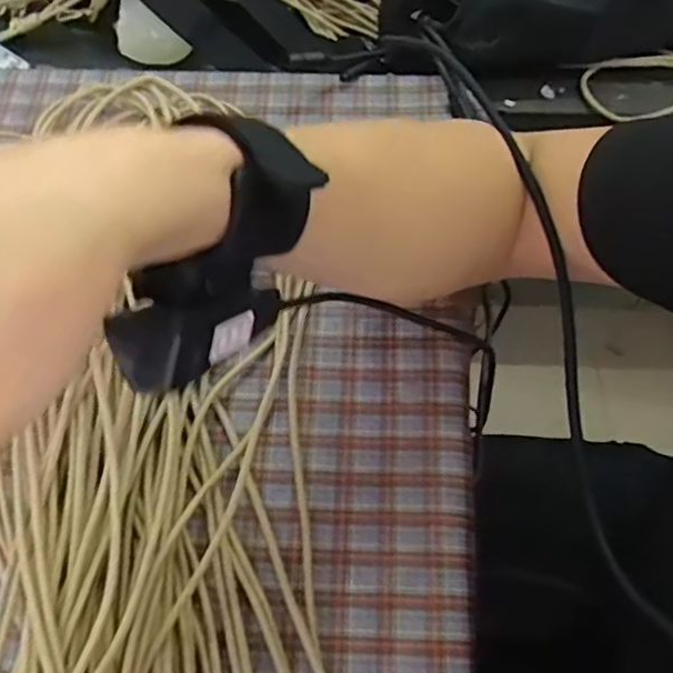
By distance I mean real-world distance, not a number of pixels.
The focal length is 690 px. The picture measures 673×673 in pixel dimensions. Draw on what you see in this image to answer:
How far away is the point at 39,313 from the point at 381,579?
0.250 meters

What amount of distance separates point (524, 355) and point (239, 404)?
95.1 cm

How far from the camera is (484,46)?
53.2 centimetres

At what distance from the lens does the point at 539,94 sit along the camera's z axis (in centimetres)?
55.3

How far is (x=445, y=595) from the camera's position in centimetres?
35.3

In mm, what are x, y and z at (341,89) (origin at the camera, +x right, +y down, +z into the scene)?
(4, -178, 495)

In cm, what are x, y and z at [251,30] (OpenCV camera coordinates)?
(-6.8, -24.4, 54.5)

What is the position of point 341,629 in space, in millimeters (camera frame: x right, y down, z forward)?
(3, 145, 350)

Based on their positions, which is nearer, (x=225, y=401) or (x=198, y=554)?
(x=198, y=554)

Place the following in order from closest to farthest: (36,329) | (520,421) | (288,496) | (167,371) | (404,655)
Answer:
(36,329)
(167,371)
(404,655)
(288,496)
(520,421)

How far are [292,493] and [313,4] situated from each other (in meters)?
0.409

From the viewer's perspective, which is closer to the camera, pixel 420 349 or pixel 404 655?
pixel 404 655

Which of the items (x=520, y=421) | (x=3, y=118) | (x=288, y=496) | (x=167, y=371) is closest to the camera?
(x=167, y=371)

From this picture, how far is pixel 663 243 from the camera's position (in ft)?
1.076

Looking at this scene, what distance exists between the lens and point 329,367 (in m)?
0.411

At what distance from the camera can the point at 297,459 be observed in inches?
15.25

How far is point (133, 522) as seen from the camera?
0.366 metres

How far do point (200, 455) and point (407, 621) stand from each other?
0.451ft

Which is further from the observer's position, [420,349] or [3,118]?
[3,118]

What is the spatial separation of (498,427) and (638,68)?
2.853 ft

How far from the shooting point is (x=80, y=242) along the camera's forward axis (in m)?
0.173

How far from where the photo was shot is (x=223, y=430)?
1.303 ft

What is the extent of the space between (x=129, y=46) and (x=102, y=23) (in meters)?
0.075
